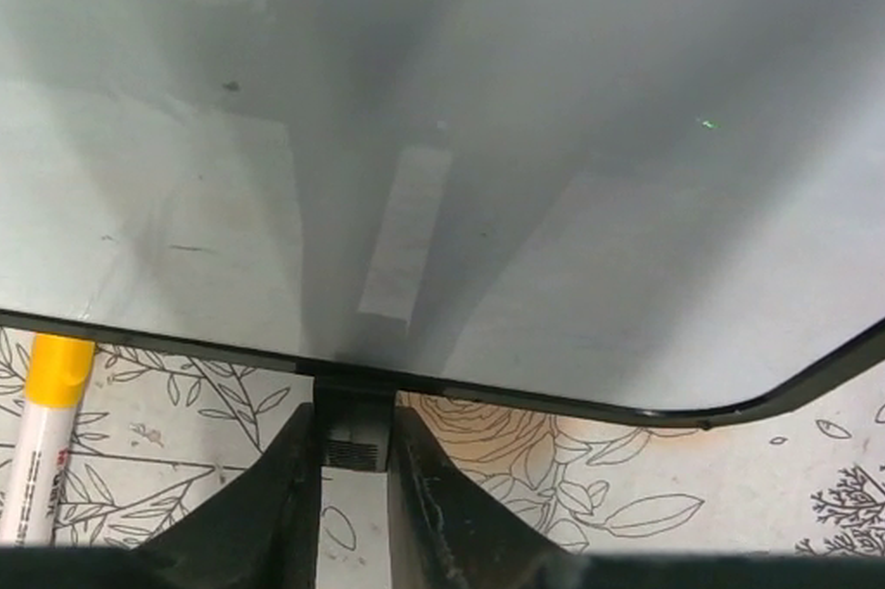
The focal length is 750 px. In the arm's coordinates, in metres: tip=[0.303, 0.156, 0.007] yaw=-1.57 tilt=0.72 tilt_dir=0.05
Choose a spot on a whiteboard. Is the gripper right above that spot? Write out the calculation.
Whiteboard: pixel (488, 166)
Spot straight below the gripper: (357, 421)
Gap right in the image ~ 0.017 m
Gap up in the image ~ 0.045 m
Image right, in the arm's axes = (cos(yaw), sin(yaw)) = (cos(-1.57), sin(-1.57)) = (0.001, -1.000)
Image up, in the arm's axes = (-sin(yaw), cos(yaw)) = (1.000, 0.001)
Move = gap right * image right + gap up * image up = 0.017 * (0.001, -1.000) + 0.045 * (1.000, 0.001) = (0.045, -0.017) m
Target = tip + move = (0.303, 0.156) + (0.045, -0.017) = (0.348, 0.139) m
Length of the move = sqrt(0.045**2 + (-0.017)**2) = 0.048 m
Lined up (within 0.02 m)? 0.048 >= 0.02, so no
